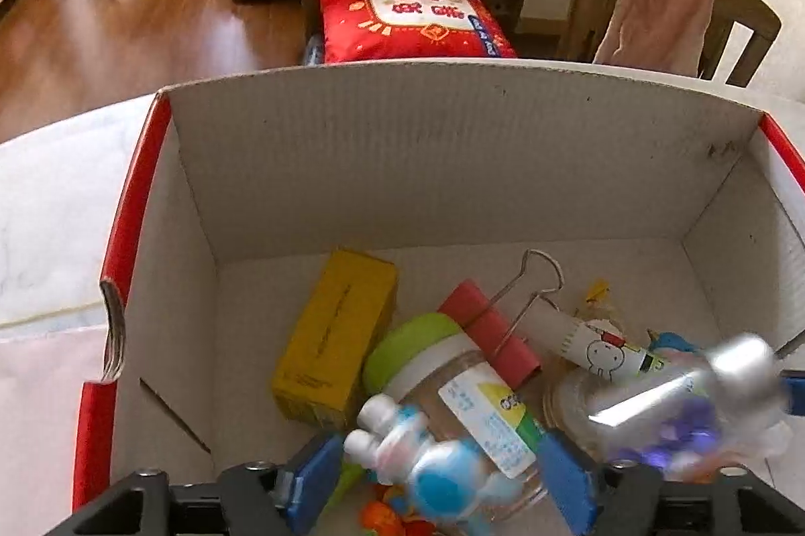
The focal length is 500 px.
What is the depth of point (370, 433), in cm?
15.8
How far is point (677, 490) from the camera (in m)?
0.089
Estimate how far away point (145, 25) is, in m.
1.711
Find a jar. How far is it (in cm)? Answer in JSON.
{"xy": [426, 364], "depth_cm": 17.8}
